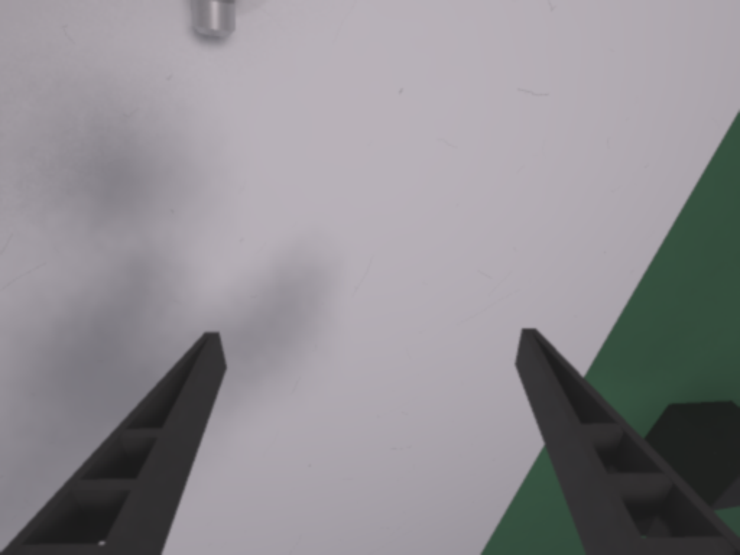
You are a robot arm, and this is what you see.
Q: Pixel (685, 388) is it farther from camera than pixel (547, 545)? (yes/no)
A: No
Q: distance camera pixel (383, 35)
Report lengths in m.
A: 0.209 meters
Q: Need the closer of pixel (28, 164) and pixel (373, 536) to the camera.
A: Pixel (28, 164)
Q: Which is the closer of the two, pixel (693, 314) or pixel (620, 165)?
A: Pixel (620, 165)
Q: Q: distance between pixel (28, 164) and pixel (373, 536), in m?
A: 0.397 meters
Q: Please determine how far apart pixel (620, 165) and pixel (547, 545) are. Report lengths in m.
A: 2.324 meters
